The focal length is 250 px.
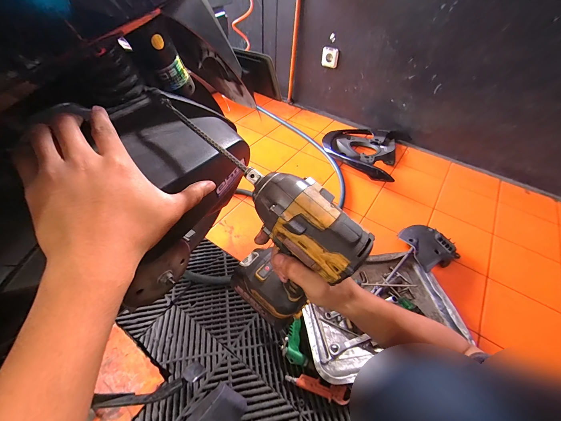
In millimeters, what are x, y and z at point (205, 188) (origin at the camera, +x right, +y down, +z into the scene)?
(-82, -24, 271)

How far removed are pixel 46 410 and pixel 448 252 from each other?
85.8 centimetres

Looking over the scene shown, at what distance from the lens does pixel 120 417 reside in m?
0.501

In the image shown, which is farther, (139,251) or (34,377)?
(139,251)

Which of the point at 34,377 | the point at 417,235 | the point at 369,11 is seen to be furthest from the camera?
the point at 369,11

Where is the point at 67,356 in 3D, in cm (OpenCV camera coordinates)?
(-12.6, 8.7, 14.7)

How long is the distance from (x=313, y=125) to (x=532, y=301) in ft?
3.529

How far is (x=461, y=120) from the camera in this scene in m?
1.062

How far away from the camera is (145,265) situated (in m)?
0.377

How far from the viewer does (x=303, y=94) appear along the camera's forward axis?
1.339 meters

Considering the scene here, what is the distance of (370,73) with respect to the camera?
1.111 meters

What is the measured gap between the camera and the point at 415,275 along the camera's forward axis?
0.722m

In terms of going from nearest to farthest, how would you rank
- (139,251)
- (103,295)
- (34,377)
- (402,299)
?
(34,377) → (103,295) → (139,251) → (402,299)

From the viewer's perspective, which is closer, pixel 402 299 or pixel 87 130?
pixel 87 130

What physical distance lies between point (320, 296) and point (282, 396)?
42.6 centimetres

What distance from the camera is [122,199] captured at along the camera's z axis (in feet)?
0.664

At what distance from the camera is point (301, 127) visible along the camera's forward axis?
1254 mm

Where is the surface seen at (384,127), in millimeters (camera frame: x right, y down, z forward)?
(504, -403, 1193)

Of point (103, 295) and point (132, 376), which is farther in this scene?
point (132, 376)

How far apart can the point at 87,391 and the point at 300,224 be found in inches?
7.05

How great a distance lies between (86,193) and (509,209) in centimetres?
132.0

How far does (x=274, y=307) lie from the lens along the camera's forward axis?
13.15 inches

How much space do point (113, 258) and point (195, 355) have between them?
499 mm
